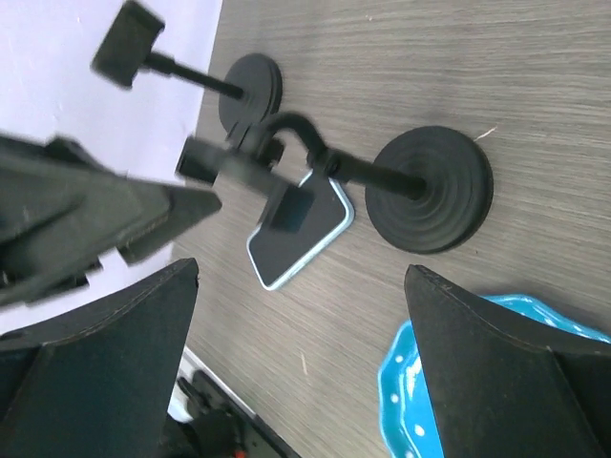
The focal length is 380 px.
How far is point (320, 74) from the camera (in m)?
0.419
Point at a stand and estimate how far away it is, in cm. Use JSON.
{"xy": [251, 88], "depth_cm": 47.0}
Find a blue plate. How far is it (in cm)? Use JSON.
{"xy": [408, 428], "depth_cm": 32.3}
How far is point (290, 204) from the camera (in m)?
0.177
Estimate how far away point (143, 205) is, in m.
0.162
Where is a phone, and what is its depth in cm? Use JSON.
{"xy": [279, 253], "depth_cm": 43.5}
